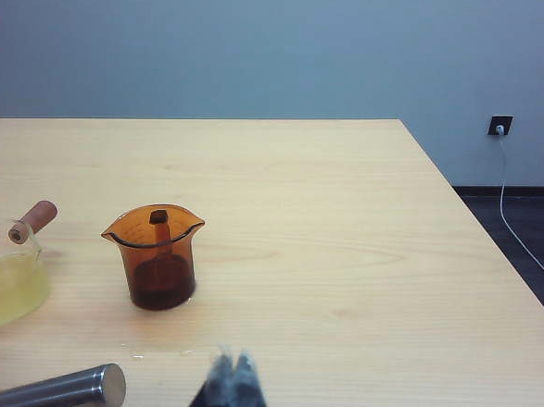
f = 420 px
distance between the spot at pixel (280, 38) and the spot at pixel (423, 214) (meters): 1.402
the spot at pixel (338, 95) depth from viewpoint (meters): 1.803
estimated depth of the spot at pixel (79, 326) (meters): 0.308
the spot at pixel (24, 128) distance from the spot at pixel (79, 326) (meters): 0.489
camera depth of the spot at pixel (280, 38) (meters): 1.671
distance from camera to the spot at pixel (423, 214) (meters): 0.445
